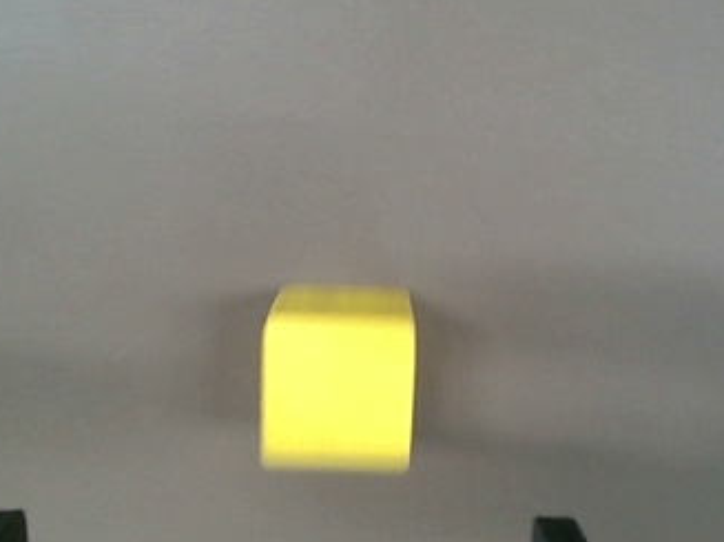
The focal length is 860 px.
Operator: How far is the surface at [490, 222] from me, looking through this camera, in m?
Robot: Around 0.319 m.
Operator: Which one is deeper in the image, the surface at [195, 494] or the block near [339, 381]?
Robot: The surface at [195, 494] sits farther back.
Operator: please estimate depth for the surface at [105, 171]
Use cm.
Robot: About 31.8 cm from the camera.
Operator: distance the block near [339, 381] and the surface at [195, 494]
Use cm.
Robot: Looks like 9.9 cm.
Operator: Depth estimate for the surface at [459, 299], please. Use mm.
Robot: Looks like 325 mm.
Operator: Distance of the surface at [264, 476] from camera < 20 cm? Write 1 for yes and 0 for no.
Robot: 0
